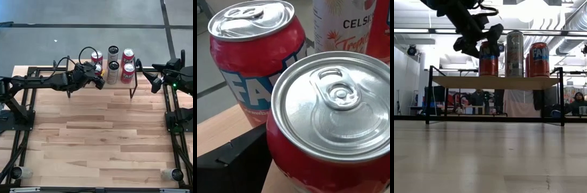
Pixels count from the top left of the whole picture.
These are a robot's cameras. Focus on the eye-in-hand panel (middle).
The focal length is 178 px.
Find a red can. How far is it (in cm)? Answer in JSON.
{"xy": [252, 46], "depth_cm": 10.1}
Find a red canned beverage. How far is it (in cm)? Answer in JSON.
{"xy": [341, 106], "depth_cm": 6.6}
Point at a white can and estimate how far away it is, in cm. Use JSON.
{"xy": [344, 24], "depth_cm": 14.9}
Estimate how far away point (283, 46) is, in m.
0.107
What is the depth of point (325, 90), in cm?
7.1
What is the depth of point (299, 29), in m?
0.119
